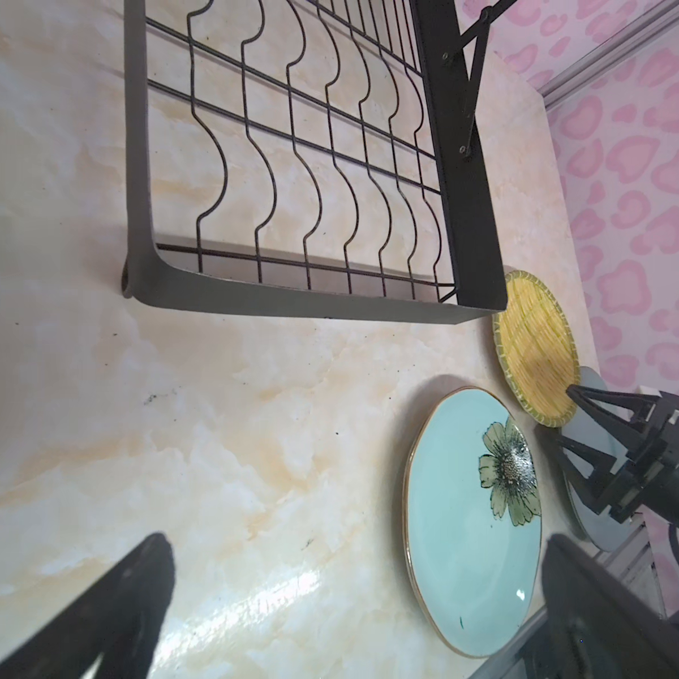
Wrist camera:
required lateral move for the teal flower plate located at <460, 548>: right
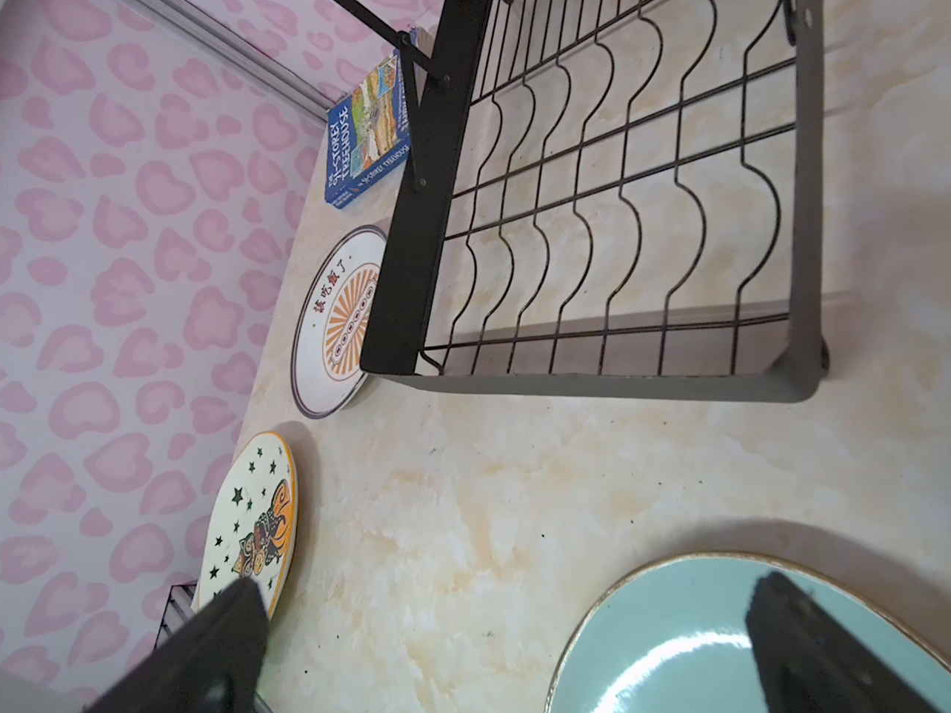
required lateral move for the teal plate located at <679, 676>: right
